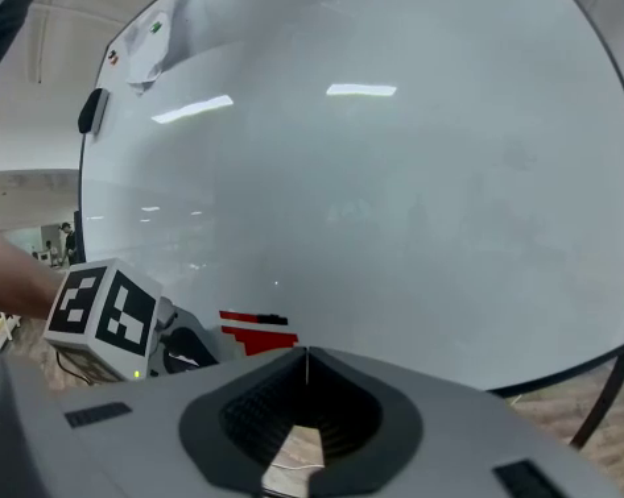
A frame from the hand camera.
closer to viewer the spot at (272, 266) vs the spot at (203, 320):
The spot at (272, 266)
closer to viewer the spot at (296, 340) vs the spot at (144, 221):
The spot at (296, 340)
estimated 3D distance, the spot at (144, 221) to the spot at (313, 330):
0.313 m
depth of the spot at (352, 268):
0.194 m
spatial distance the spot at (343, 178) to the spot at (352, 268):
0.089 m
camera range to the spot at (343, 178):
0.188 m
